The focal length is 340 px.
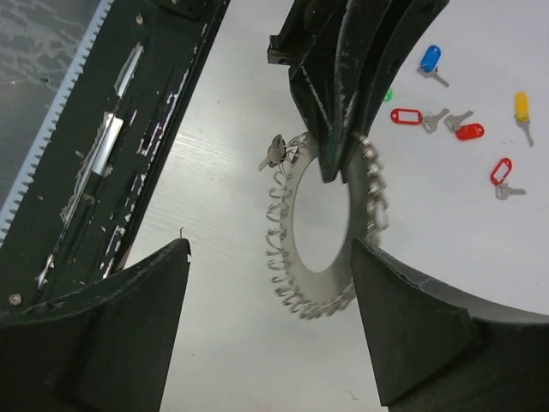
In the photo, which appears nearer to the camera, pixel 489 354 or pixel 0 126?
pixel 489 354

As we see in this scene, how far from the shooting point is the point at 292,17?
0.666 ft

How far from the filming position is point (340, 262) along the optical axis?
0.206m

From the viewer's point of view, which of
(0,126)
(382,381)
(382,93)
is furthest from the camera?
(0,126)

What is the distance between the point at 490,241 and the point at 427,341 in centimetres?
48.1

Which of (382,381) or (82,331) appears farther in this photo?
(382,381)

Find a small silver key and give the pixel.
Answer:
(274, 154)

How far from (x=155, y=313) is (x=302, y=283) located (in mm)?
164

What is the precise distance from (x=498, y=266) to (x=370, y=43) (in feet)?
1.421

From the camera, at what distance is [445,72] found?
19.48 inches

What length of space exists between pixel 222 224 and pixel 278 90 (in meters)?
0.190

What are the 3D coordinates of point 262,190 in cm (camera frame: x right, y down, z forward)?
(-1.4, -2.1, 41.8)

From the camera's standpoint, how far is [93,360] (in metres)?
0.069

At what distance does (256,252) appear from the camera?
0.407 m

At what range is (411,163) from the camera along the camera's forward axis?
46.4cm

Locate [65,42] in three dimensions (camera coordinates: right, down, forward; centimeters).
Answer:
(-24.7, -19.5, 39.2)

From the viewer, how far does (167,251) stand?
123 mm

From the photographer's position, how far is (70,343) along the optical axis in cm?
6.1
